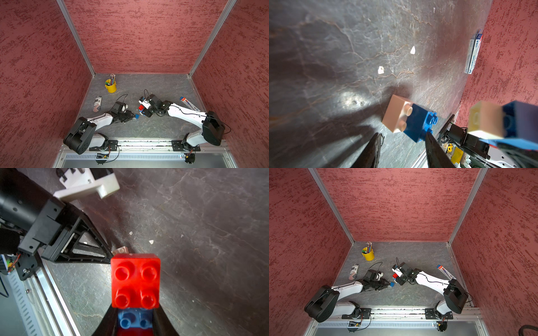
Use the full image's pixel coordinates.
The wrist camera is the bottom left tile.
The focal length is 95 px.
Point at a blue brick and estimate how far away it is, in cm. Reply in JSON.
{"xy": [135, 320], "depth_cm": 7.0}
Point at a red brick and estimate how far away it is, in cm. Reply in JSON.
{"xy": [135, 280], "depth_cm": 5.9}
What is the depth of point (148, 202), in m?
0.209
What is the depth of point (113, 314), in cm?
7.0
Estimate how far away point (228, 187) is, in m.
0.178
